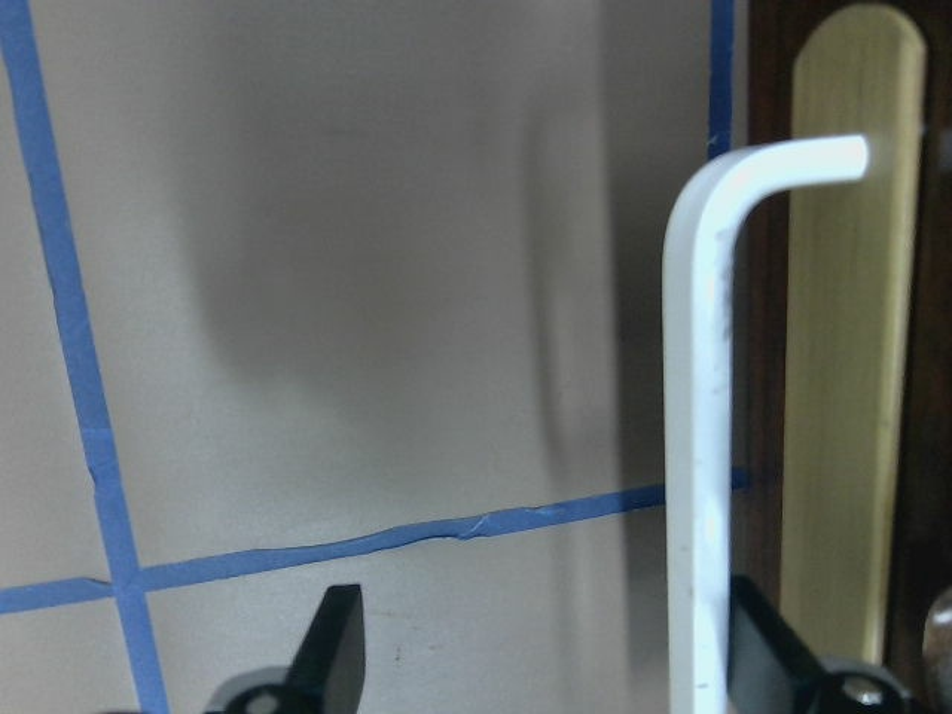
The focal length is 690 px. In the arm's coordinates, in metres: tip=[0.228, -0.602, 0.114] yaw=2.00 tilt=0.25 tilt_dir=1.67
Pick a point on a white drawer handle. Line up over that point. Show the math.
White drawer handle: at (701, 417)
Going straight down, the gripper lands at: (443, 449)
Offset right in the image ≈ 0.031 m
Offset up in the image ≈ 0.049 m
Image right, in the arm's axes = (cos(yaw), sin(yaw)) = (cos(2.00), sin(2.00)) = (-0.416, 0.909)
Image up, in the arm's axes = (-sin(yaw), cos(yaw)) = (-0.909, -0.416)
Move = offset right × image right + offset up × image up = 0.031 × (-0.416, 0.909) + 0.049 × (-0.909, -0.416) = (-0.057, 0.008) m
New position = tip + move = (0.228, -0.602) + (-0.057, 0.008) = (0.171, -0.594) m
Distance to move = √((-0.057)² + 0.008²) = 0.058 m
Lined up before the move (within 0.02 m)? 0.058 ≥ 0.02, so no
